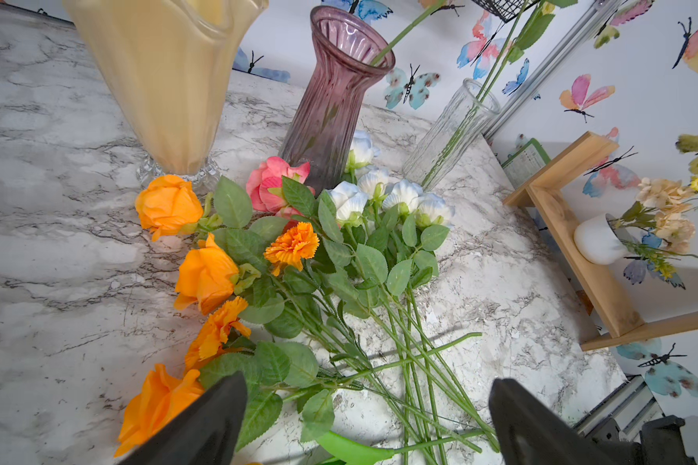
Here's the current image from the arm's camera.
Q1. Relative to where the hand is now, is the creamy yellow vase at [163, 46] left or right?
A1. left

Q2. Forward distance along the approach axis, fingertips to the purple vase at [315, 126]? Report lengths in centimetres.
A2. 29.5 centimetres

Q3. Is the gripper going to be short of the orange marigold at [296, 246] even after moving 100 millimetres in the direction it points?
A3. yep

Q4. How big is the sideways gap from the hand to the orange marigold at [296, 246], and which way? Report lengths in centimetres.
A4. 7.5 centimetres to the left

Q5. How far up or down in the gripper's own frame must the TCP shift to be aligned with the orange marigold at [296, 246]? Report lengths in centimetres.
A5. 4.5 centimetres down

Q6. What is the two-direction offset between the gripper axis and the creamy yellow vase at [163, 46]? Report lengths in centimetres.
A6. 14.3 centimetres to the left, 11.8 centimetres up

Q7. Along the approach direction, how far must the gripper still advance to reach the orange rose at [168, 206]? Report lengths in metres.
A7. 0.204 metres

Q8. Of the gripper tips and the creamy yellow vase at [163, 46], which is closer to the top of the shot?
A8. the creamy yellow vase at [163, 46]

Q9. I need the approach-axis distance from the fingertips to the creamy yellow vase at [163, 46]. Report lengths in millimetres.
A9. 160 millimetres

